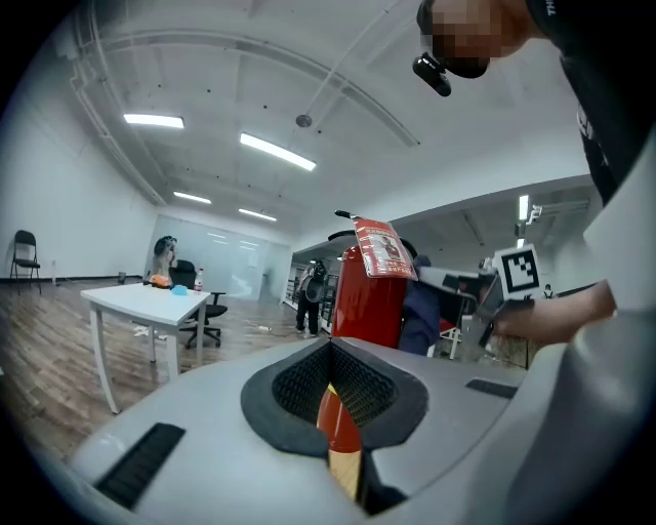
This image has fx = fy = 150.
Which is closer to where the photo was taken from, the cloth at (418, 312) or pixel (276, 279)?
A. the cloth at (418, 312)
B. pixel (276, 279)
A
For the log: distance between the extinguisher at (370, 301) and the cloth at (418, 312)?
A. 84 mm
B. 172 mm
A
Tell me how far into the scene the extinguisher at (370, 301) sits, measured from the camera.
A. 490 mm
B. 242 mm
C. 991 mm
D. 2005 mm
B
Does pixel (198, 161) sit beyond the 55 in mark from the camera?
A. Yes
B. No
A
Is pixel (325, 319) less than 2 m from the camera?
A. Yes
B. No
B
